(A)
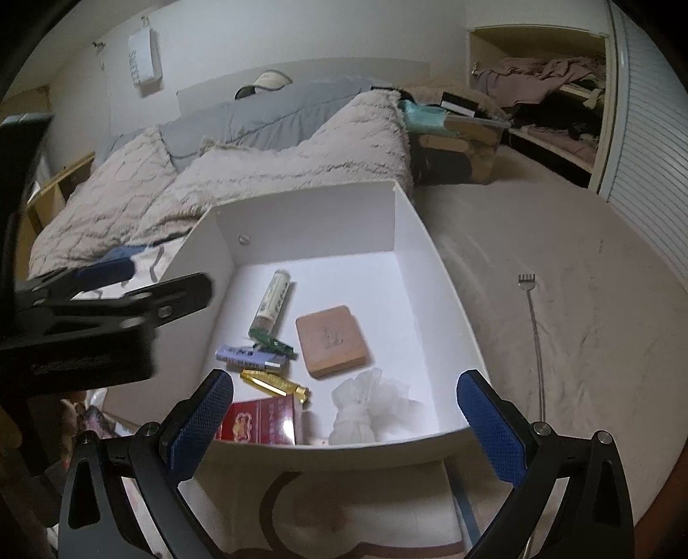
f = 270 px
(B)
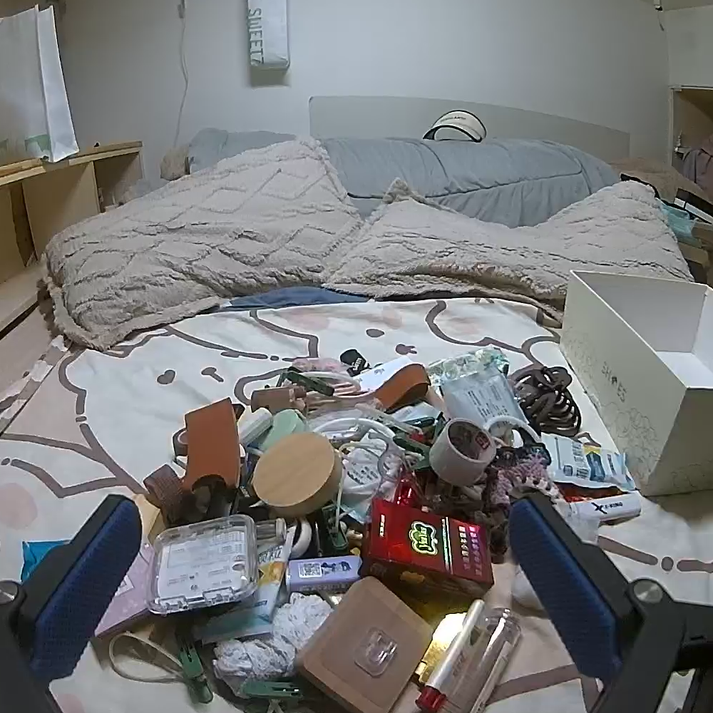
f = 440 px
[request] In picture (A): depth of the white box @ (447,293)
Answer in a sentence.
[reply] The white box @ (447,293) sits about 0.182 m away.
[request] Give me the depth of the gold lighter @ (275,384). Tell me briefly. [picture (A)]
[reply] Roughly 0.247 m from the viewpoint.
